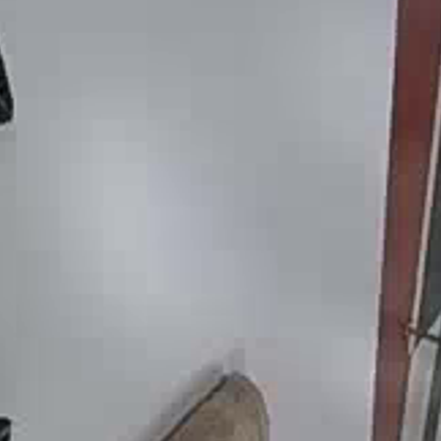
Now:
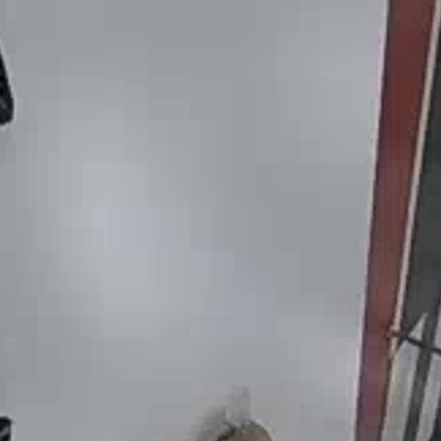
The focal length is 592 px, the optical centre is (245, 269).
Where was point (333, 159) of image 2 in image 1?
[344, 149]
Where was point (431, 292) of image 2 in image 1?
out of view
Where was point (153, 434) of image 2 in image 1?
[161, 435]
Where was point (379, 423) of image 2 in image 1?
[399, 421]
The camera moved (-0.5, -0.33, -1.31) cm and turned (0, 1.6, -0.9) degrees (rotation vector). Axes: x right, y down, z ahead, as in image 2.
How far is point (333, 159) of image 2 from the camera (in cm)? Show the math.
Match in image 1: (344, 149)
Lens distortion: small
With the camera's turn undone = (344, 149) rotated by (0, -1.6, 0.9) degrees = (329, 151)
Disparity in y = 151 - 159 = -8 px, too small to triangulate
Depth by eye: about 46.4 cm
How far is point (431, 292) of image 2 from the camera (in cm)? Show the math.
Match in image 1: out of view, so can't triangulate
Depth by eye: about 405.4 cm
